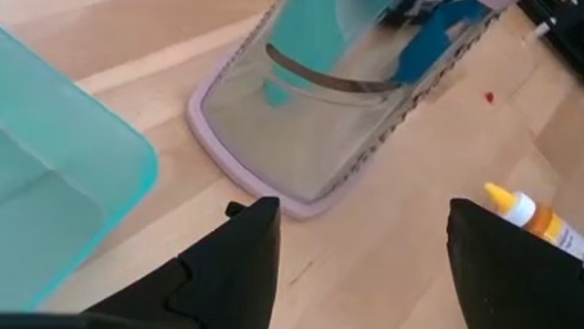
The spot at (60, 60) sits 29.1 cm from the camera.
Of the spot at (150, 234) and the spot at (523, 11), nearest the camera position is the spot at (150, 234).
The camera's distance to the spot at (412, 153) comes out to 39.4 cm.
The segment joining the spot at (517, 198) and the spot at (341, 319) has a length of 18.8 cm.
